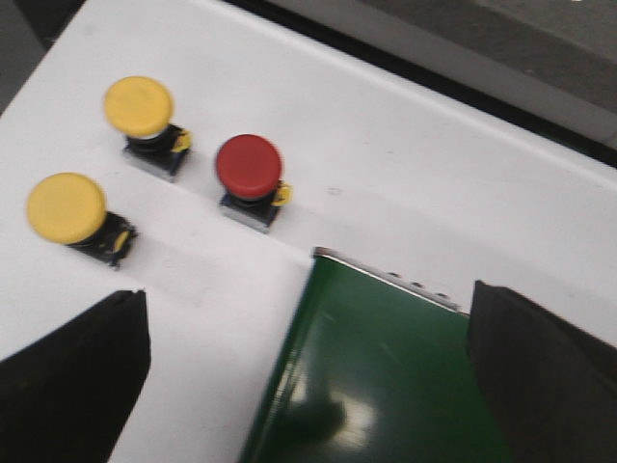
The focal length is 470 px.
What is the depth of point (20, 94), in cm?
33.9
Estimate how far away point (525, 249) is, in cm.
34.7
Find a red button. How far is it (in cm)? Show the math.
Position in the image: (249, 164)
Edges: (216, 166), (281, 166)
Apparent size = 281 - 216 = 65 px
Real size ≈ 3.6 cm
Distance = focal length × real size / apparent size = 470 × 3.6 / 65 = 26.0 cm
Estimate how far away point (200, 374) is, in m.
0.292
